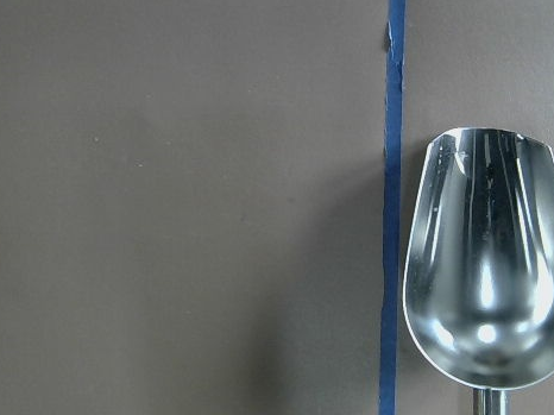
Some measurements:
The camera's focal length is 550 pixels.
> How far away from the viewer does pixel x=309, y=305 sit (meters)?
0.347
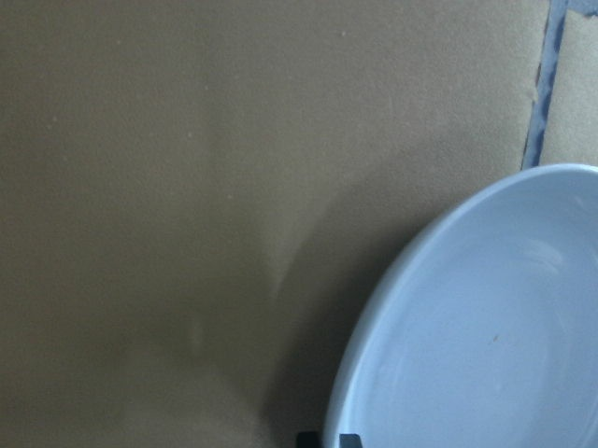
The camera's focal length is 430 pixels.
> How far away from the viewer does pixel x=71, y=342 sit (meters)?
0.138
